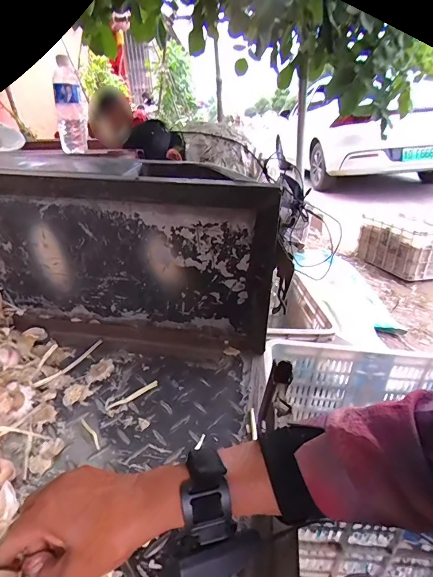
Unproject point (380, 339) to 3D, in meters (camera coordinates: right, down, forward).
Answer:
(0.609, 0.187, 1.314)

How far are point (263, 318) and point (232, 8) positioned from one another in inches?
88.01

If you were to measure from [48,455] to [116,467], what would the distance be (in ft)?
0.247

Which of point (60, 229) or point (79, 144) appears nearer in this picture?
point (60, 229)

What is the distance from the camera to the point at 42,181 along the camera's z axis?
432 mm

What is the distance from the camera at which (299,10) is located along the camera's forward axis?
1630 mm

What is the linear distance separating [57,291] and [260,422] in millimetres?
334

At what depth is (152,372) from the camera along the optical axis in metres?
0.486

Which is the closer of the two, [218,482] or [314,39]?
[218,482]

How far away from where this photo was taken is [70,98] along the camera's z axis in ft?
2.828

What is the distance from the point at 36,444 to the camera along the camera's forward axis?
399mm

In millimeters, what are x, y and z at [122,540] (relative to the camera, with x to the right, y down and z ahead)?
(-67, 180, 255)

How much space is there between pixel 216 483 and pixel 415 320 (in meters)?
1.487

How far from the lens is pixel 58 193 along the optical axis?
435 mm

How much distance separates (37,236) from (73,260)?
0.177ft

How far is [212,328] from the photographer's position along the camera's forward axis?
0.506 m

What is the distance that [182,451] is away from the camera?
38.9 centimetres

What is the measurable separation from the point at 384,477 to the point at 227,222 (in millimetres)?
289

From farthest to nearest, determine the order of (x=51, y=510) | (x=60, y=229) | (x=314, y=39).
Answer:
1. (x=314, y=39)
2. (x=60, y=229)
3. (x=51, y=510)

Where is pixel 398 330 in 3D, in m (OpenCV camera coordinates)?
(0.693, 0.159, 1.350)

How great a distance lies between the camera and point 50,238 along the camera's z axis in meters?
0.463

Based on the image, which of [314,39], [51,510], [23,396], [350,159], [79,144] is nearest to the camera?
[51,510]

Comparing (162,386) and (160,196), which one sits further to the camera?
(162,386)
